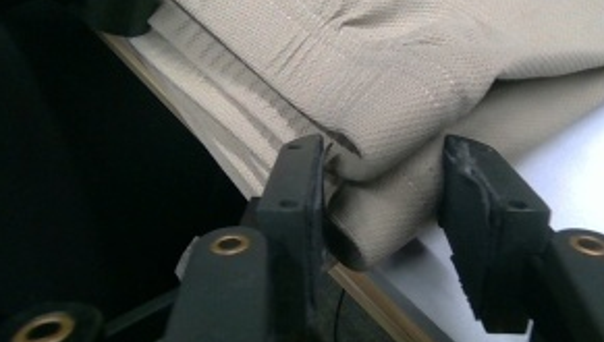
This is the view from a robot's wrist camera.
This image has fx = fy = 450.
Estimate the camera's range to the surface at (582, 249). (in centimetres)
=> Roughly 6.2 cm.
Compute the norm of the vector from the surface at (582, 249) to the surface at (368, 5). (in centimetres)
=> Roughly 8.5 cm.
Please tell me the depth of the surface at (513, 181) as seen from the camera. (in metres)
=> Roughly 0.075 m.
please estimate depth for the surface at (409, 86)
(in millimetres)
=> Roughly 94 mm.
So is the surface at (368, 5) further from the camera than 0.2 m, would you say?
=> No.
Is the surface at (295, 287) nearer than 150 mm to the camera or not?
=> Yes.
